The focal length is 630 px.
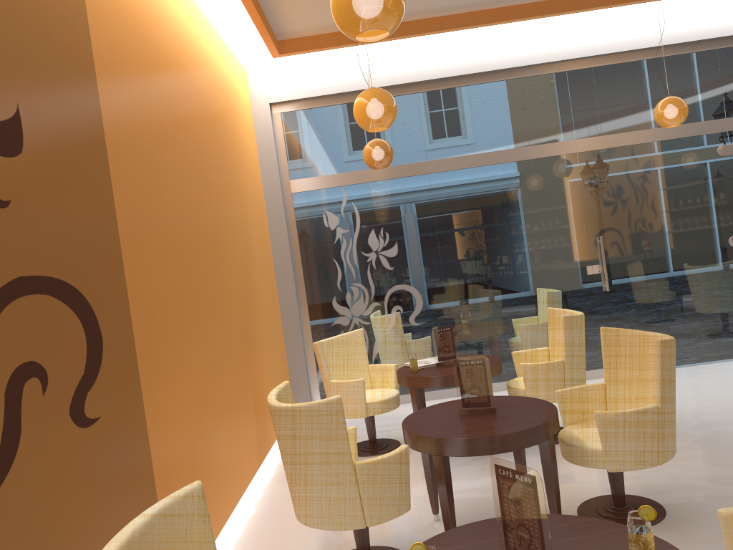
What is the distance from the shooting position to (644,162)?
22.8 ft

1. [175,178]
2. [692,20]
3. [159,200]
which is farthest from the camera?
[692,20]

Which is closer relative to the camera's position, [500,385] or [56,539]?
[56,539]

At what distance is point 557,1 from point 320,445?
17.7 feet

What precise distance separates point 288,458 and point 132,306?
1.07 metres

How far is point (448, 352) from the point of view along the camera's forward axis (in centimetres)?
531

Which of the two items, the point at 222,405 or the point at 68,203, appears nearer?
the point at 68,203

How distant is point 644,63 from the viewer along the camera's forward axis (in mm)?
6933

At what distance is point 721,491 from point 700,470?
13.8 inches

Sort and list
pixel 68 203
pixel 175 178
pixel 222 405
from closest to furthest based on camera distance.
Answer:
pixel 68 203 → pixel 175 178 → pixel 222 405

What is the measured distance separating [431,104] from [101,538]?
18.6ft

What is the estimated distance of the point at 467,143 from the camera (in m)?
7.01

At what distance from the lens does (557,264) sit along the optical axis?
7.01 m

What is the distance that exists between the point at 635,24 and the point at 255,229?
4.61 meters

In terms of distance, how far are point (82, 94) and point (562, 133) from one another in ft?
17.8

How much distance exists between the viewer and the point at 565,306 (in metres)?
7.02

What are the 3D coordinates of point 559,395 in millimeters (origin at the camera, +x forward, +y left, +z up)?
(3898, -1185, -741)

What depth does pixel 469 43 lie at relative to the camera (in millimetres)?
6897

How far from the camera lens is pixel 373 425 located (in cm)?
554

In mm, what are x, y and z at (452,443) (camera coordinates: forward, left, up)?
(3213, -433, -853)

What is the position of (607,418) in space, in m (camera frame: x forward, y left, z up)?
(3.31, -1.25, -0.75)

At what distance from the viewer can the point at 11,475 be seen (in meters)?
1.96
